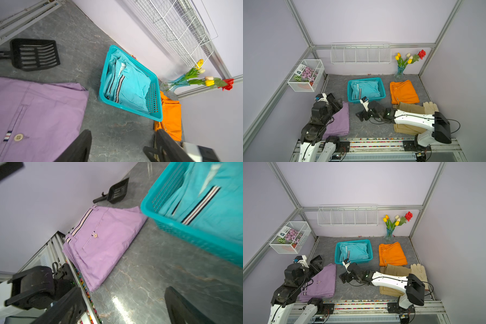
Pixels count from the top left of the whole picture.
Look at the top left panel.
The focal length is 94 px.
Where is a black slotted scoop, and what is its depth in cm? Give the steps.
Pixel: (35, 54)
Edge pixels: (23, 38), (23, 70)
Apparent span = 70 - 38 = 32 px
True span ≈ 10.3 cm
Distance from the camera = focal length · true span / apparent span = 94 · 10.3 / 32 = 30.3 cm
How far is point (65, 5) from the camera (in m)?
0.480
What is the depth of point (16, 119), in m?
0.235
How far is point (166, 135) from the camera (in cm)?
7.8
